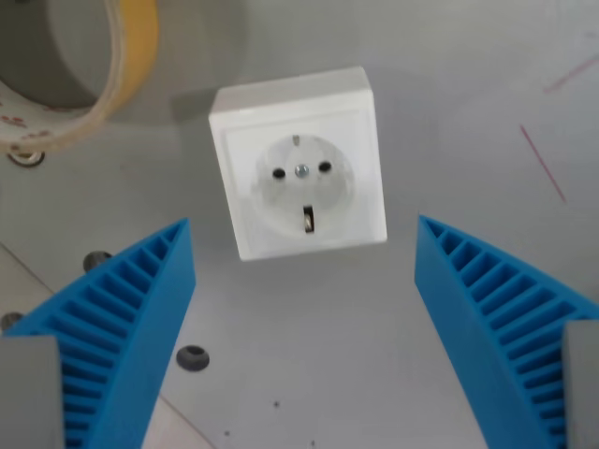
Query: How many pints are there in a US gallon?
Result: 8 pints
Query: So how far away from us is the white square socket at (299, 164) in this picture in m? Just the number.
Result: 0.226
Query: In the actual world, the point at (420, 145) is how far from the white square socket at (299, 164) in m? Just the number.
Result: 0.064
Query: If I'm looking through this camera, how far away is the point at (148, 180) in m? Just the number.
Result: 0.263
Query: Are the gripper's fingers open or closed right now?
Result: Open, with a wide gap
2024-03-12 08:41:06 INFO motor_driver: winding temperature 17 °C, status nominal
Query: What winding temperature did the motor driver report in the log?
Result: 17 °C
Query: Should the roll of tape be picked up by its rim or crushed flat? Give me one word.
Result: Rim
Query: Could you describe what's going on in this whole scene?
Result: A white square power socket sits on a grey surface, with two ribbed blue gripper fingers reaching in from the left and right. Part of a roll of tape is visible in the upper left corner. There are some dark round holes at the lower left and a few thin reddish marks on the right.
